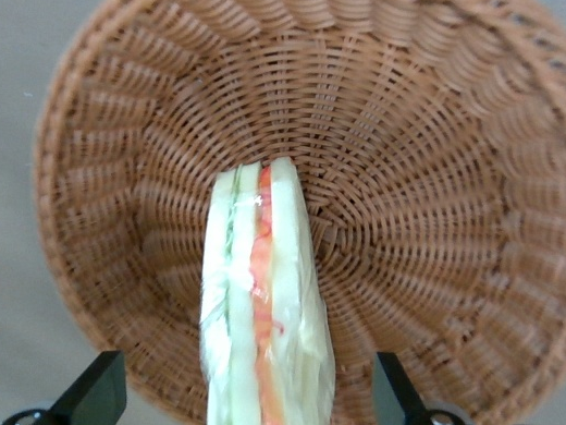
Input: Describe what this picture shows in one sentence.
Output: A plastic-wrapped sandwich lies in a round brown wicker basket on a grey surface, with two dark gripper fingers at the bottom edge of the view.
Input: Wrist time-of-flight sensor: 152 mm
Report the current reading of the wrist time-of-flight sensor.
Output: 152 mm
Input: I want to know how far the sandwich @ (267,316) is from the camera. Use centimeters. Round it. Reply in plain English.
Output: Approximately 19 cm.
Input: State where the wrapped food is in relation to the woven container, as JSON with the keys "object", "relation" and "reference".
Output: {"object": "wrapped sandwich", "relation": "in", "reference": "wicker basket"}
Input: how far away is the point at (343,1) from the camera in this shot
Use centimeters. Round it. Reply in plain English.
Output: 19 cm from the camera.
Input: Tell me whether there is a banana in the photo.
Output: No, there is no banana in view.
